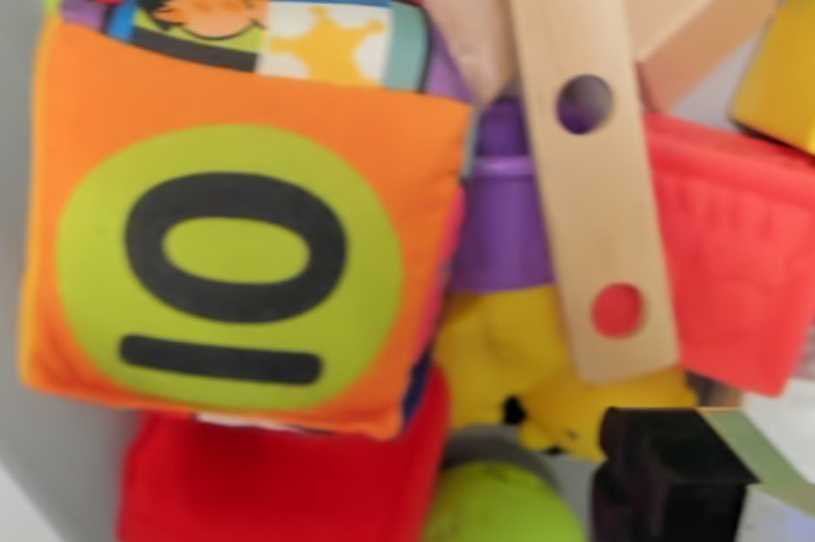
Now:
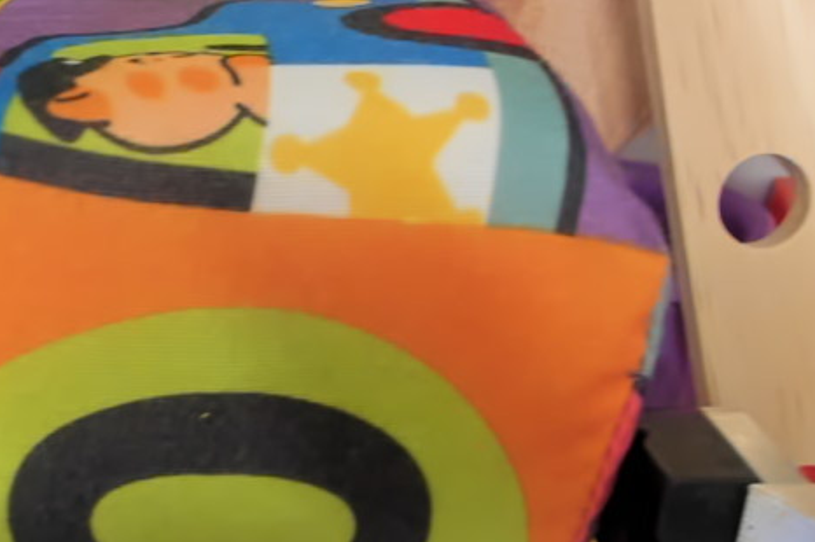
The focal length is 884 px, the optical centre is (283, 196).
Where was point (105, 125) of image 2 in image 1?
[183, 24]
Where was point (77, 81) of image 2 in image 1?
[167, 3]
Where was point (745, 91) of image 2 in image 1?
[571, 33]
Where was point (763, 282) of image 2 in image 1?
[586, 159]
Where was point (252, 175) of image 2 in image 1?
[256, 54]
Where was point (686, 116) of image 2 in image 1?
[533, 49]
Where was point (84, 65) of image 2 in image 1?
out of view
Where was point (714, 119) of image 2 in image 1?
[551, 52]
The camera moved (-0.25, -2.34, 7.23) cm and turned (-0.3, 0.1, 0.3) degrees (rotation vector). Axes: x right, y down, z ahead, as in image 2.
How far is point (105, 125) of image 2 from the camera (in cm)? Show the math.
Same point in image 1: (183, 24)
Lens distortion: small
Without the rotation = (183, 24) rotated by (0.3, -0.1, -0.3) degrees = (180, 20)
Disparity in y = 20 − 125 = -105 px
Pixels from centre = 20 − 196 = -176 px
Depth = (focal length × move down − pixels from centre × move ahead) / disparity = (884 × (-2.34) − (-176) × 7.23) / (-105) = (-2068.56 − (-1272.48)) / (-105) = -796.08 / (-105) = 7.6 cm
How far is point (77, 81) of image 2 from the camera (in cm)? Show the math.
Same point in image 1: (167, 3)
Lens distortion: small
Without the rotation = (167, 3) rotated by (0.3, -0.1, -0.3) degrees = (164, -1)
Disparity in x = 164 − 77 = 87 px
Pixels from centre = 164 − 283 = -119 px
Depth = (focal length × move right − pixels from centre × move ahead) / disparity = (884 × (-0.25) − (-119) × 7.23) / 87 = (-221 − (-860.37)) / 87 = 639.37 / 87 = 7.3 cm
